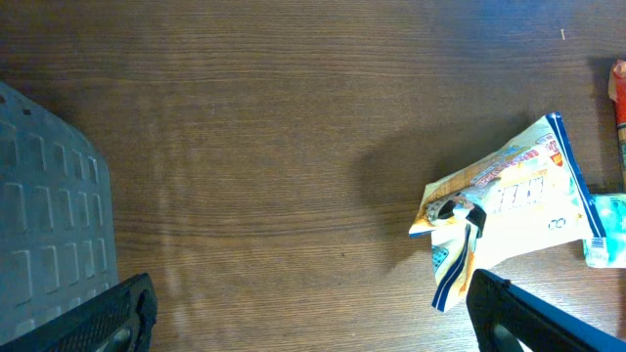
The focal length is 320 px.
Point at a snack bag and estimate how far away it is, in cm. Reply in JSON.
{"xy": [509, 211], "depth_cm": 29.9}
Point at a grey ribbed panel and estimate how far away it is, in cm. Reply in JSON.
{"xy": [49, 225], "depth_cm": 20.8}
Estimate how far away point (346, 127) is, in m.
0.34
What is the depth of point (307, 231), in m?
0.32
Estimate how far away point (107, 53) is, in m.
0.33
